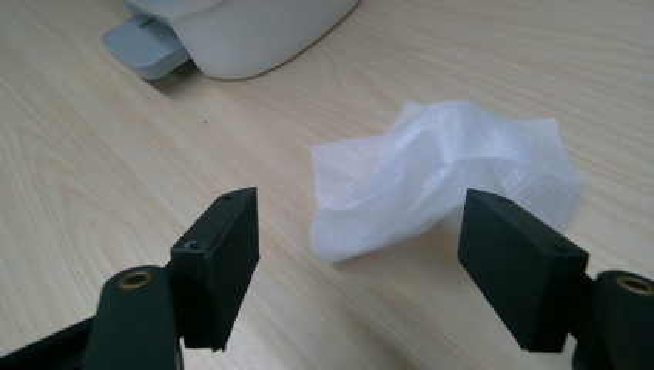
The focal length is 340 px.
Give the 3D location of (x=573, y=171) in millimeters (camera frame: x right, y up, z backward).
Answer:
(122, 6, -165)

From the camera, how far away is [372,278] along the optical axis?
0.510 ft

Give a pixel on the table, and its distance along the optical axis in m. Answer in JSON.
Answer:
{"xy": [116, 130], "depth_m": 0.230}

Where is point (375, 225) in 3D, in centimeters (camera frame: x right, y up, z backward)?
(2.0, -1.7, -13.8)

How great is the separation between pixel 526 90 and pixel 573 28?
0.223 feet

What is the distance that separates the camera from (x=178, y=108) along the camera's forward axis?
0.234m

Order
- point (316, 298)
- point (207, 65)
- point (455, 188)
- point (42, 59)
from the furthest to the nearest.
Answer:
1. point (42, 59)
2. point (207, 65)
3. point (316, 298)
4. point (455, 188)

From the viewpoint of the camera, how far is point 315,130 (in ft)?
0.679

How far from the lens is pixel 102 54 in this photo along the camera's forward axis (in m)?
0.280

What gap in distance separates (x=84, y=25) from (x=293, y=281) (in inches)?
12.70

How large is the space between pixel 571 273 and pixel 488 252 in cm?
2.1

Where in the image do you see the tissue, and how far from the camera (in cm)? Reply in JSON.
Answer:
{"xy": [449, 176], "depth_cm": 12.6}

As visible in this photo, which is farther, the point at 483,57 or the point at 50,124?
the point at 50,124

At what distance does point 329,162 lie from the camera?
192 mm

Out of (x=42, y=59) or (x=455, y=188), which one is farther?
(x=42, y=59)

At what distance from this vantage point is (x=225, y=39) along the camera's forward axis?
21.0 centimetres

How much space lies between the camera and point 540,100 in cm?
19.5

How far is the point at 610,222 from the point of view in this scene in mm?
154

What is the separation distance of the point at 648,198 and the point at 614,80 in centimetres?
7.9
